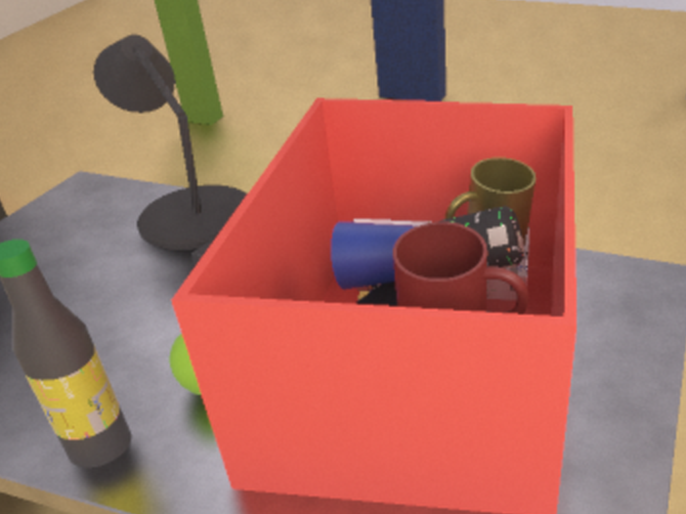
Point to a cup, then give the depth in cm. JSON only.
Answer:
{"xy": [364, 253], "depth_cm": 67.8}

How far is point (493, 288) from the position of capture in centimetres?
84.7

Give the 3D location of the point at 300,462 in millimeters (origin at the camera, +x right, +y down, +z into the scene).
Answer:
(-38, 181, 640)

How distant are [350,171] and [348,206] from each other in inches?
2.00

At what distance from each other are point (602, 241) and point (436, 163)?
5.555 feet

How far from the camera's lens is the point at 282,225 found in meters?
0.76

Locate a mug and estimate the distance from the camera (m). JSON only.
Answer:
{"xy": [442, 260], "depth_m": 0.630}

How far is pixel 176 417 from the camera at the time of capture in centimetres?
77.4

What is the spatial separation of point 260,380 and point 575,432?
12.49 inches

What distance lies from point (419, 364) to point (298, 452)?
0.16 meters

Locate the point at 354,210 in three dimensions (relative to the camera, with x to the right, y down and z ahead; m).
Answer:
(0.016, -0.060, 0.947)

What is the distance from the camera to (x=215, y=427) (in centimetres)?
63.8

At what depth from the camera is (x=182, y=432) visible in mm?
754

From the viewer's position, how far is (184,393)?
0.80m

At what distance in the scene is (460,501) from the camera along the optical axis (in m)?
0.62

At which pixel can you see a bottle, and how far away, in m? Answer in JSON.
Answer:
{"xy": [61, 362], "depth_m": 0.661}

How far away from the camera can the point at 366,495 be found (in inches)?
25.42

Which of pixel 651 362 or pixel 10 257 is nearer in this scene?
pixel 10 257

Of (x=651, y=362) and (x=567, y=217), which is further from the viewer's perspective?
(x=651, y=362)
